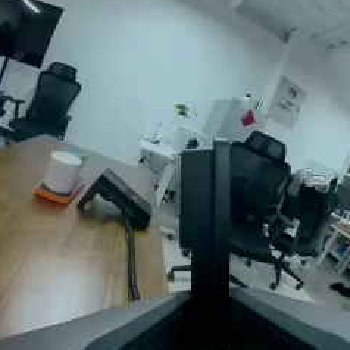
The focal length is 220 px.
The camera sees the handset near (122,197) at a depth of 0.58 meters.
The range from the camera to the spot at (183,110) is 2.03 meters.
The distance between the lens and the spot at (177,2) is 2.17 meters.
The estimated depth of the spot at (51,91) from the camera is 2.12 meters.
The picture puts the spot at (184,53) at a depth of 2.34 meters.
